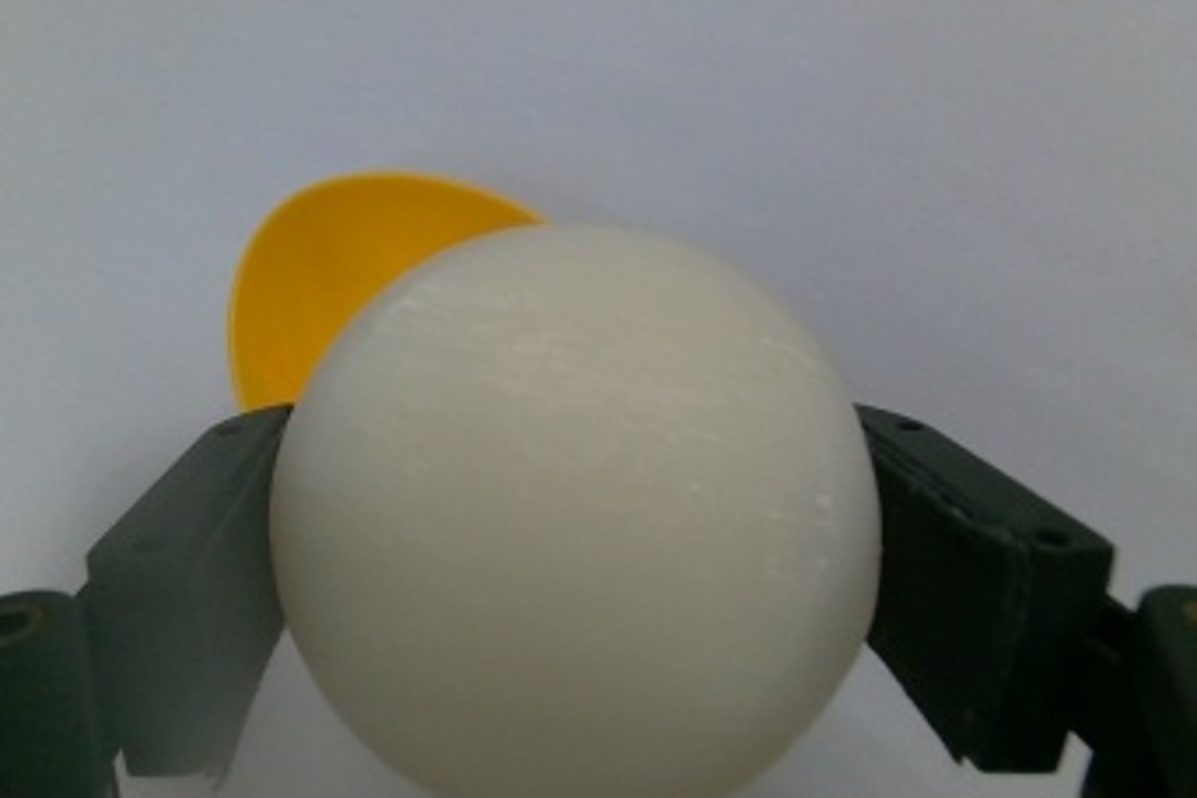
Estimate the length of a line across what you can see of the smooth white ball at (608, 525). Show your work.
True size ≈ 6.3 cm
Endpoints: (274, 525), (876, 525)
Size in pixels = 876 - 274 = 602 px
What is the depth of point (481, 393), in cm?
7.3
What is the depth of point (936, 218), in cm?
19.9
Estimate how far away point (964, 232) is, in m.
0.197
